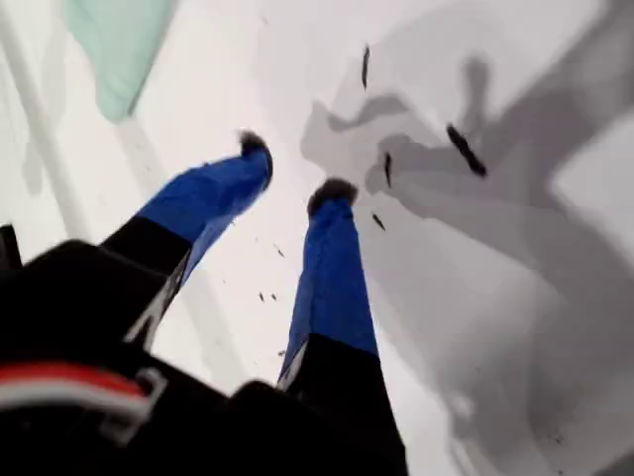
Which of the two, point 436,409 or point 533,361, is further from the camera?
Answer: Point 436,409
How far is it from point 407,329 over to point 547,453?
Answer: 0.055 meters
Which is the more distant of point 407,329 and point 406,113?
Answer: Point 407,329
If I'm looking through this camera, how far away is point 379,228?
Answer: 0.165 meters
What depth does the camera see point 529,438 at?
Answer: 0.153 meters
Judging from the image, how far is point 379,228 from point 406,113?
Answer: 0.040 meters
